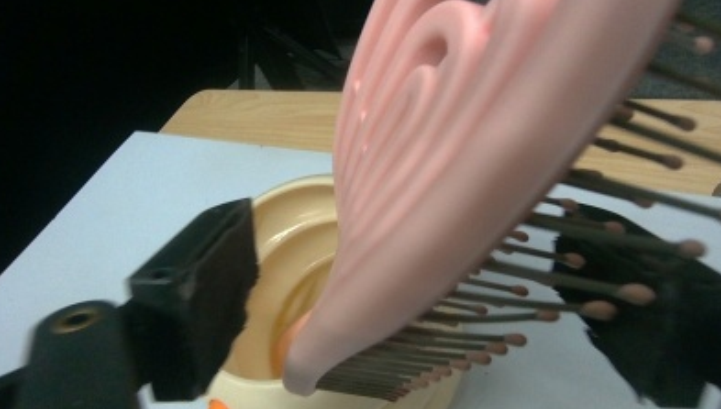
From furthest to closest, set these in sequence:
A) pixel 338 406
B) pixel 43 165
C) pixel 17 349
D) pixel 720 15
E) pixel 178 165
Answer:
pixel 720 15, pixel 43 165, pixel 178 165, pixel 17 349, pixel 338 406

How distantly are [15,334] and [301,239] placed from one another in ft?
0.97

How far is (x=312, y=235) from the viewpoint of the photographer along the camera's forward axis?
0.583 feet

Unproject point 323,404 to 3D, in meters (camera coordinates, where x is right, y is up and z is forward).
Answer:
(-0.011, -0.060, 0.120)

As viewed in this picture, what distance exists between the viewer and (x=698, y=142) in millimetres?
249

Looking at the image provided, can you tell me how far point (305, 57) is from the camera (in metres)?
1.36

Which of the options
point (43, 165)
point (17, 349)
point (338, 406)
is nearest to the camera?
point (338, 406)

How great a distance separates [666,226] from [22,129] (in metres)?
1.07

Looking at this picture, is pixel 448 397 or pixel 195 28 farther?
pixel 195 28

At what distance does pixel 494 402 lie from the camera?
0.599ft

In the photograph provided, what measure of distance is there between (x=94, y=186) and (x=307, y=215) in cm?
35.2

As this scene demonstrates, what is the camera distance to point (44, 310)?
12.72 inches

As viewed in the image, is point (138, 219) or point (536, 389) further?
point (138, 219)

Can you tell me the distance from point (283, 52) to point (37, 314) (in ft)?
3.96

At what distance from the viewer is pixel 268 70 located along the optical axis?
1.37 meters

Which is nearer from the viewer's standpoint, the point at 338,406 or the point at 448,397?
the point at 338,406

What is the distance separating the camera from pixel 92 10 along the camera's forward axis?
2.973 ft

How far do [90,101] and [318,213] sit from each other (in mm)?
998

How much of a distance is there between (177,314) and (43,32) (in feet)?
3.49

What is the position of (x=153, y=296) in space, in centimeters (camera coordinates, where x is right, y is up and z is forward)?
(-3.3, -1.5, 6.4)

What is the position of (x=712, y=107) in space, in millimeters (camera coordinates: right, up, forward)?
(235, 65, 262)

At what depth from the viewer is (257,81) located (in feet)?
4.67

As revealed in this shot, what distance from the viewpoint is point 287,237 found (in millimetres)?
178
